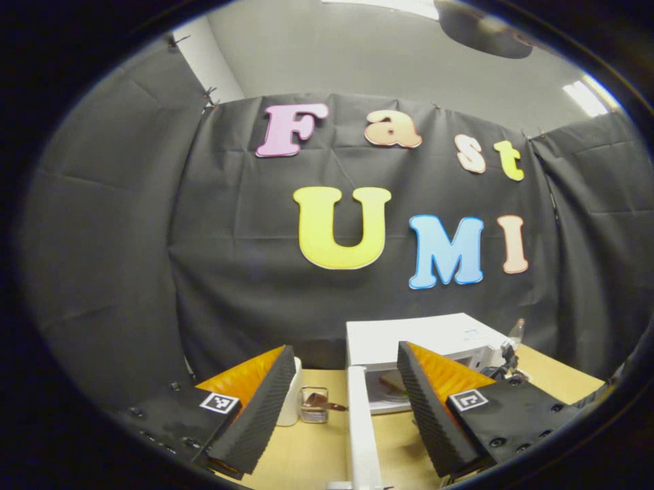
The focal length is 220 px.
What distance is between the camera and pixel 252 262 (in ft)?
2.354

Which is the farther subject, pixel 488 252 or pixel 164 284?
pixel 488 252

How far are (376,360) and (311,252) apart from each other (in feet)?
1.482

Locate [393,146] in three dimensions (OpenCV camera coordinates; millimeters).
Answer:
(275, -480, 811)

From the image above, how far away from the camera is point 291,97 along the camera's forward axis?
831 millimetres

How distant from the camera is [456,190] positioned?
0.789 metres

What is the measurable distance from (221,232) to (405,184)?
0.735m

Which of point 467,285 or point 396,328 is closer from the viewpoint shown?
point 396,328

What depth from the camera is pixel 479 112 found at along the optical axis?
1.084 metres

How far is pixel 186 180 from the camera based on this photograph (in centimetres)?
71.1

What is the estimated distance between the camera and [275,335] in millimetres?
698

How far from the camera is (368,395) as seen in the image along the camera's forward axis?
1.659 feet

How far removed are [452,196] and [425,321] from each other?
1.922ft

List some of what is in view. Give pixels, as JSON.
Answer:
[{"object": "open door", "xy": [360, 435]}]

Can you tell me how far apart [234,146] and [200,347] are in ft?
3.097

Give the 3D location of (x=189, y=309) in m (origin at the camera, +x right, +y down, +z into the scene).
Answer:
(-0.532, 0.272, 0.677)

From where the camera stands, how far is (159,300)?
1.833ft
